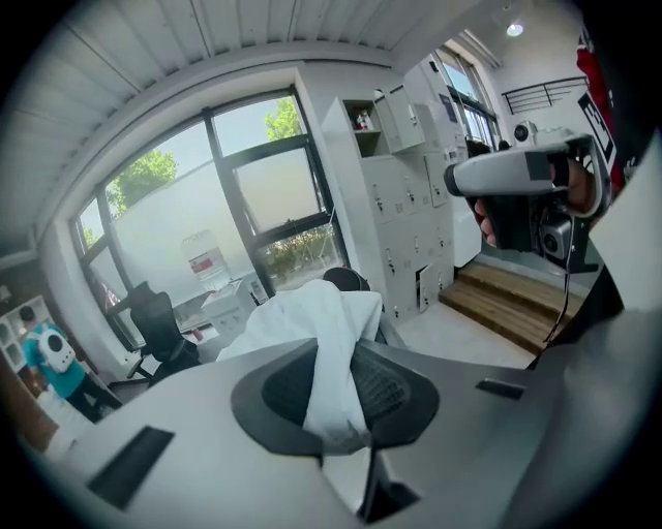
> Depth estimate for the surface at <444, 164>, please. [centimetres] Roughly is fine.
It's 121 centimetres away.
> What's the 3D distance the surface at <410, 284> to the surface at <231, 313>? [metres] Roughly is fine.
Somewhere around 1.60 metres.
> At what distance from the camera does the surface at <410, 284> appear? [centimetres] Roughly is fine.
Looks like 142 centimetres.
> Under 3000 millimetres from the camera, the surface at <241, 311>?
Yes.
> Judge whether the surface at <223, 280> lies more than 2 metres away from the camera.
No.
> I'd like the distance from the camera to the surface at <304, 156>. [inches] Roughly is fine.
64 inches.
